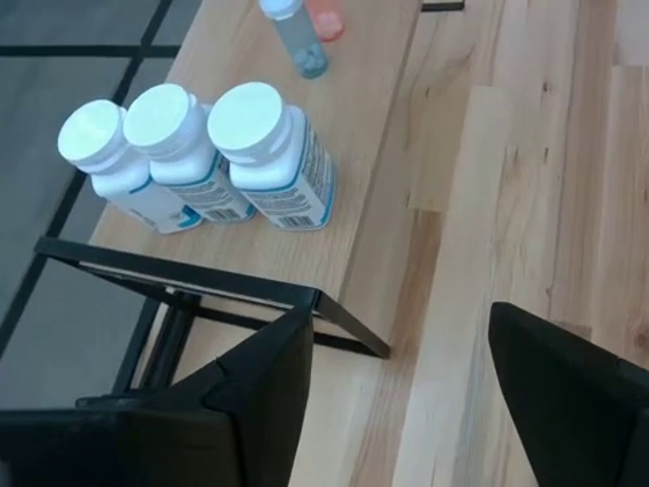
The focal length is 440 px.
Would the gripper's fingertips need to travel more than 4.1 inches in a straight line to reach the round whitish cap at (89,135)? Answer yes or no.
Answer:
yes
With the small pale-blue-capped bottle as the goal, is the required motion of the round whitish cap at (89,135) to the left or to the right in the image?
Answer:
right
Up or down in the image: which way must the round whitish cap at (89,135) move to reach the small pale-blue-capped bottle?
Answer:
up
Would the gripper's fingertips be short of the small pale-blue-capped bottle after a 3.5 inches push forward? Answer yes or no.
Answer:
yes
